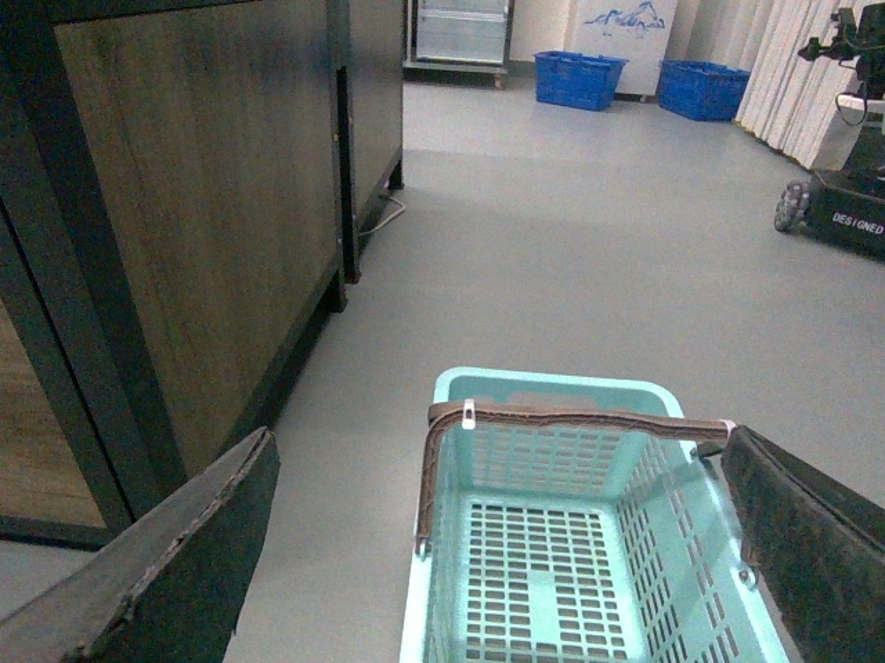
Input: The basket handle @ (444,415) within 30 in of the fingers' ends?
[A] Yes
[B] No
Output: [A] Yes
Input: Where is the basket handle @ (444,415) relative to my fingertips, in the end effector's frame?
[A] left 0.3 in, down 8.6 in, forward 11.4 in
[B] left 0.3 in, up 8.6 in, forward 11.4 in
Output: [A] left 0.3 in, down 8.6 in, forward 11.4 in
